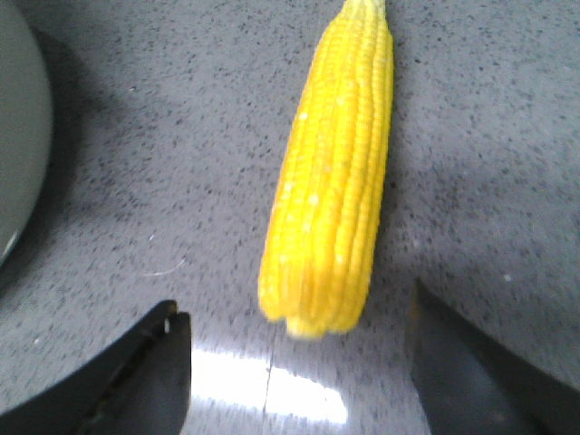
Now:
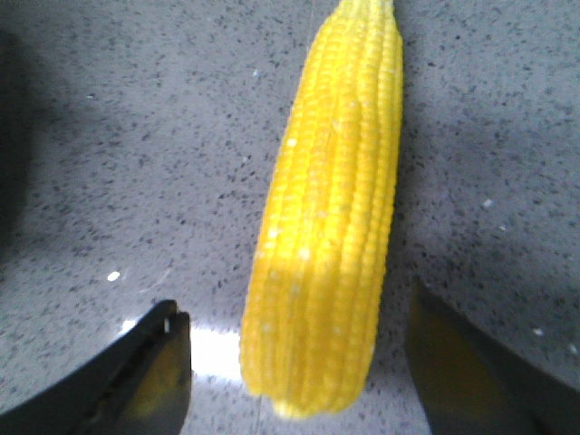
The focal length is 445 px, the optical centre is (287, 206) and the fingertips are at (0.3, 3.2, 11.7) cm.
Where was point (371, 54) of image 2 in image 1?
[367, 47]
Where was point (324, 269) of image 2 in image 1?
[329, 212]
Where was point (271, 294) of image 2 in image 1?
[286, 234]
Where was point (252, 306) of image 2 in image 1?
[271, 245]
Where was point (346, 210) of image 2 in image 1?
[347, 166]
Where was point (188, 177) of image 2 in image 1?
[215, 154]
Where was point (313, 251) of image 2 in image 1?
[320, 197]
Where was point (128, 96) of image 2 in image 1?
[164, 88]
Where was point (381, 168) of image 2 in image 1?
[374, 135]
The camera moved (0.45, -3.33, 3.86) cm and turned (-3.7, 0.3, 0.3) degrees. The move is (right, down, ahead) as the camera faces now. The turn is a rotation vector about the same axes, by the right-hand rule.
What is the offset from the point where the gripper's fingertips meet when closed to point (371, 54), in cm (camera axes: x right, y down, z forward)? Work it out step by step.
Match in image 1: (367, 47)
Lens distortion: small
Without the rotation = (367, 47) rotated by (3.7, -0.3, -0.3) degrees = (366, 14)
Shift in y = 14 - 54 = -40 px
Pixels from centre = 14 - 206 = -192 px
Depth = (focal length × move down - pixels from centre × move ahead) / shift = (445 × (-3.33) - (-192) × 3.86) / (-40) = (-1481.85 - (-741.12)) / (-40) = -740.73 / (-40) = 18.5 cm
Right of the camera = (x - centre x) × depth / focal length = (371 - 287) × 18.5 / 445 = 3.5 cm
Down from the camera = (y - centre y) × depth / focal length = (54 - 206) × 18.5 / 445 = -6.3 cm
From the fingertips = (right, down, depth) - fingertips = (3.5, -6.3, 18.5) - (0.3, 3.2, 11.7) = (3.2, -9.5, 6.8) cm
If I closed now, would that point be between the fingertips? no
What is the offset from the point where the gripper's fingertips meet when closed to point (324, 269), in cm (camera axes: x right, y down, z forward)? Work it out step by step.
Match in image 1: (329, 212)
Lens distortion: small
Without the rotation = (329, 212) rotated by (3.7, -0.3, -0.3) degrees = (327, 183)
Shift in y = 183 - 269 = -86 px
Pixels from centre = 183 - 206 = -23 px
Depth = (focal length × move down - pixels from centre × move ahead) / shift = (445 × (-3.33) - (-23) × 3.86) / (-86) = (-1481.85 - (-88.78)) / (-86) = -1393.07 / (-86) = 16.2 cm
Right of the camera = (x - centre x) × depth / focal length = (324 - 287) × 16.2 / 445 = 1.3 cm
Down from the camera = (y - centre y) × depth / focal length = (269 - 206) × 16.2 / 445 = 2.3 cm
From the fingertips = (right, down, depth) - fingertips = (1.3, 2.3, 16.2) - (0.3, 3.2, 11.7) = (1.0, -0.9, 4.5) cm
If I closed now, would that point be between the fingertips? no
